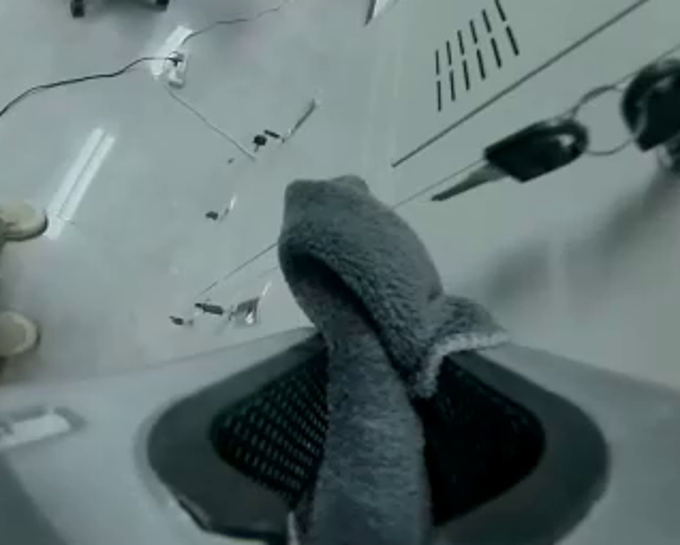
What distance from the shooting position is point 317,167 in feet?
1.04

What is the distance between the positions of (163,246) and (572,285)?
1.10 meters

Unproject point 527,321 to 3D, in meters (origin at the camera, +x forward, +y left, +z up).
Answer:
(0.096, -0.058, -0.019)

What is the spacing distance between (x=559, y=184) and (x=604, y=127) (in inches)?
1.03

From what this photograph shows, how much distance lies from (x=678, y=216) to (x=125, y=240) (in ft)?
3.77

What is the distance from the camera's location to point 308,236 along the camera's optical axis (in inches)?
3.79

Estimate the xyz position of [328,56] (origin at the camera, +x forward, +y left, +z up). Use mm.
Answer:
(1549, 97, 1202)

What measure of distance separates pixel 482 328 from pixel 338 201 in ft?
0.18

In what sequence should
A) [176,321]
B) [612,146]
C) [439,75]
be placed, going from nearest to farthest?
[612,146] < [439,75] < [176,321]

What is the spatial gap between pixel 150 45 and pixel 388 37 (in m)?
1.28

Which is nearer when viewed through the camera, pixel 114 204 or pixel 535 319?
pixel 535 319

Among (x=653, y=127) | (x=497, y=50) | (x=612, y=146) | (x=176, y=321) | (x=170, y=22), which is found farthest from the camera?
(x=170, y=22)

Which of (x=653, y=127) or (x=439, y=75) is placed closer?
(x=653, y=127)

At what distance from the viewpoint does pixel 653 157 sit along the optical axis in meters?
0.06

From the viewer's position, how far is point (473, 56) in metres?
0.15

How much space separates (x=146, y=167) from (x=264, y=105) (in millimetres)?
574

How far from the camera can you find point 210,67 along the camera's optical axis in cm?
114.8

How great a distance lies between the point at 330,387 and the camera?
98 millimetres

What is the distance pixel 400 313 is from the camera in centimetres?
8.7

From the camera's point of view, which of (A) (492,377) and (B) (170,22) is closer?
(A) (492,377)

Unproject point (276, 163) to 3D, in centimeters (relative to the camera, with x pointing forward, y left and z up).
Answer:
(49.3, 10.4, 16.9)

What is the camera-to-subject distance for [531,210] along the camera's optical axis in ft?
0.33

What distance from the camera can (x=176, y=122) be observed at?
1.05 m
